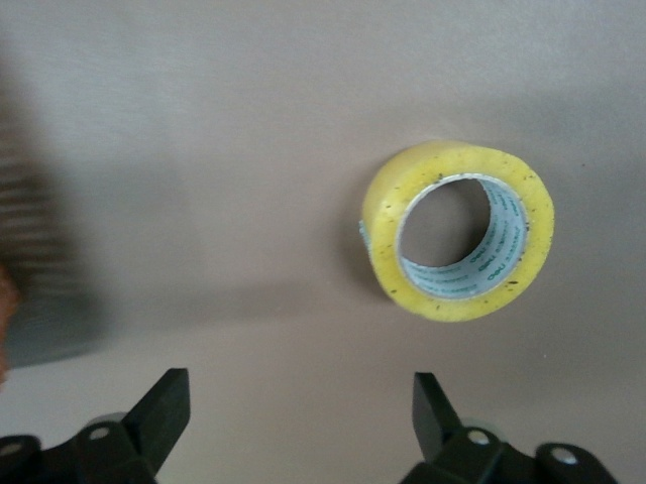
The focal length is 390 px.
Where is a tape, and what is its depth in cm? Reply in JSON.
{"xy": [467, 289], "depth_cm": 25.2}
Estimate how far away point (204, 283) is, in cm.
28.7
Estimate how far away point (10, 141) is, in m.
0.248
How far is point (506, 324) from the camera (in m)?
0.307
